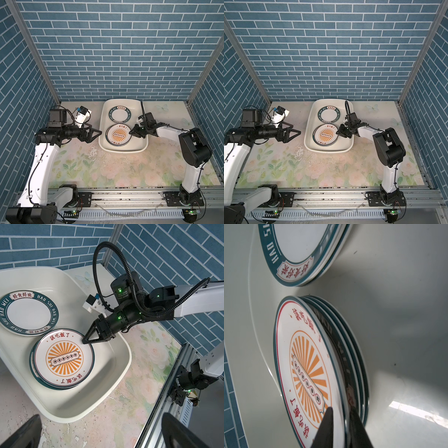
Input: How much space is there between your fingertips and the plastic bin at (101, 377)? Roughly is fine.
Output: 13 in.
